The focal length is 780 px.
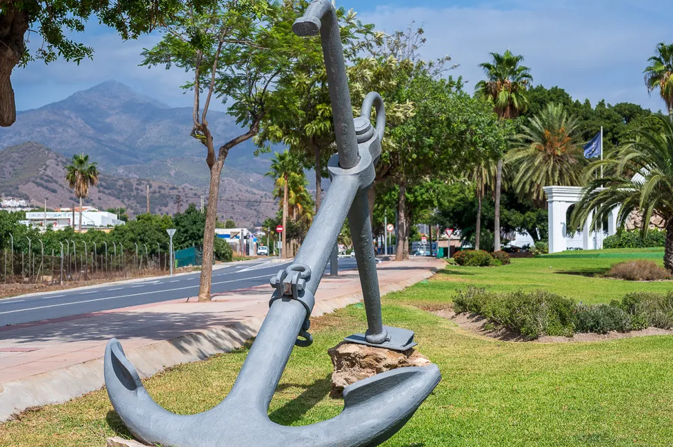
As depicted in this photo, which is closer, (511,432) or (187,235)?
(511,432)

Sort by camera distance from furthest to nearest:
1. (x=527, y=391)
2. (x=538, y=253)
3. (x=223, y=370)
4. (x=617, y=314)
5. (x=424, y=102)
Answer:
(x=538, y=253) → (x=424, y=102) → (x=617, y=314) → (x=223, y=370) → (x=527, y=391)

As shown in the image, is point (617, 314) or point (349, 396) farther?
point (617, 314)

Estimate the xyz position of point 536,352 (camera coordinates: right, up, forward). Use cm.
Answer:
(269, -174, 1060)

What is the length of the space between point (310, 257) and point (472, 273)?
1061 inches

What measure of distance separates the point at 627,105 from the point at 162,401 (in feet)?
222

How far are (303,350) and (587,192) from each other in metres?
21.6

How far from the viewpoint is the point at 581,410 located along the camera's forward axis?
661 cm

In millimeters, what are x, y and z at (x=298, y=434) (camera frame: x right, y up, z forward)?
(-205, -1147, 4250)

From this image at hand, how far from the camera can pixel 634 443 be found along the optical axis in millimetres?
5334

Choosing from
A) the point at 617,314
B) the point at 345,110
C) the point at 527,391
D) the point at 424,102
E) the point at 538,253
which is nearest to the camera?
the point at 345,110

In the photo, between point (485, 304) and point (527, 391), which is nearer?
point (527, 391)

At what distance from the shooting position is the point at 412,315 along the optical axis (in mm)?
15510

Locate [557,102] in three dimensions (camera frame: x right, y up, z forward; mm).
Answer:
(18368, 10097, 65376)

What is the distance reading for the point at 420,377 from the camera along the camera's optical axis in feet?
13.8

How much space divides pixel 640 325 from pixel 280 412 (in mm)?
8152

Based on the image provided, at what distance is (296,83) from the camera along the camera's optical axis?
18540 mm

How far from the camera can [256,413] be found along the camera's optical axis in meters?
4.41

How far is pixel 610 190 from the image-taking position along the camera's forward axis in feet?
95.2

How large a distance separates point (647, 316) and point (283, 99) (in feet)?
28.6

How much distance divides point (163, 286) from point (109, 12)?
2053 centimetres

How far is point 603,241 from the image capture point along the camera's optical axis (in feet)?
177

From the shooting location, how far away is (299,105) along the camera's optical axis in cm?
2101
